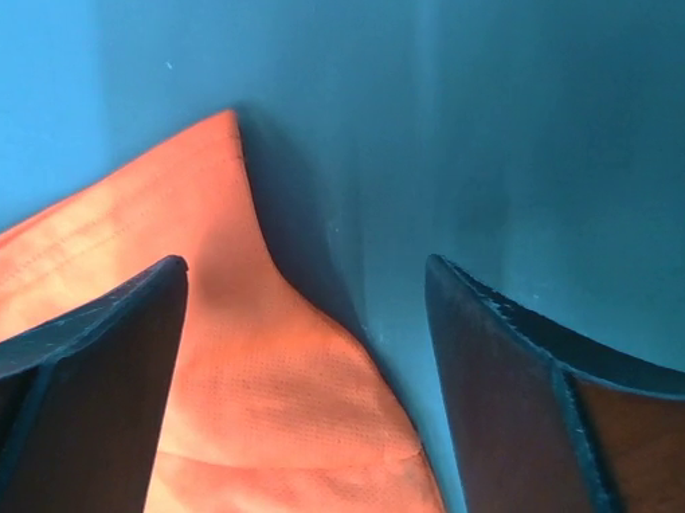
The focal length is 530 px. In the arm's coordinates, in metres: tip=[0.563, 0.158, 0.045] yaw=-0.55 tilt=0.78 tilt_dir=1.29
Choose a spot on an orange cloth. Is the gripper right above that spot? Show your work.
Orange cloth: pixel (284, 419)
Going straight down, the gripper lands at: (319, 252)
Offset right in the image ~ -0.011 m
Offset up in the image ~ -0.057 m
Image right, in the arm's axes = (cos(yaw), sin(yaw)) = (cos(-0.55), sin(-0.55)) = (0.853, -0.523)
Image up, in the arm's axes = (-sin(yaw), cos(yaw)) = (0.523, 0.853)
Move = offset right * image right + offset up * image up = -0.011 * (0.853, -0.523) + (-0.057) * (0.523, 0.853) = (-0.039, -0.043) m
Target = tip + move = (0.563, 0.158) + (-0.039, -0.043) = (0.524, 0.115) m
Length of the move = sqrt((-0.039)**2 + (-0.043)**2) = 0.058 m
Lined up (within 0.02 m)? 0.058 >= 0.02, so no
